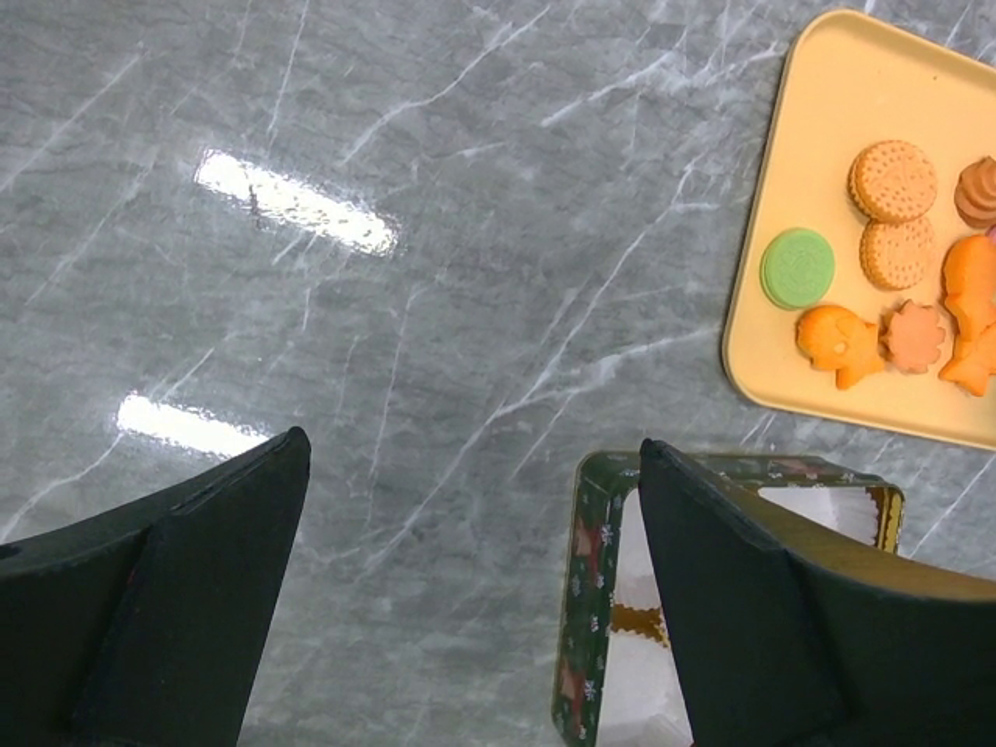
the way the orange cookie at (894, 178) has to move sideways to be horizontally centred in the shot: left.
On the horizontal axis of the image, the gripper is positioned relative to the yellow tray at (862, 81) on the left.
